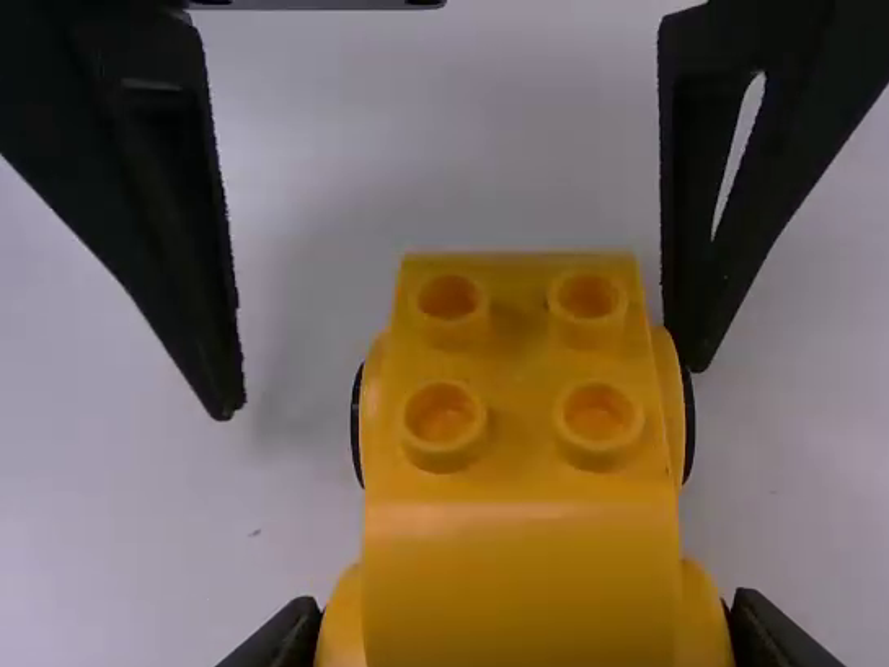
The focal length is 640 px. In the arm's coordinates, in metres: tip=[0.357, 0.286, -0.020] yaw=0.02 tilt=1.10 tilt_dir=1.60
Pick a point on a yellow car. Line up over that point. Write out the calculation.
Yellow car: at (517, 571)
Spot straight below the gripper: (528, 633)
Offset right in the picture ~ 0.000 m
Offset up in the picture ~ -0.003 m
Picture right, in the arm's axes = (cos(yaw), sin(yaw)) = (cos(0.02), sin(0.02)) = (1.000, 0.020)
Picture up, in the arm's axes = (-sin(yaw), cos(yaw)) = (-0.020, 1.000)
Move = offset right * picture right + offset up * picture up = 0.000 * (1.000, 0.020) + (-0.003) * (-0.020, 1.000) = (0.000, -0.003) m
Goal = tip + move = (0.357, 0.286) + (0.000, -0.003) = (0.357, 0.283) m
Length of the move = sqrt(0.000**2 + (-0.003)**2) = 0.003 m
Lined up before moving (within 0.02 m)? 0.003 < 0.02, so yes
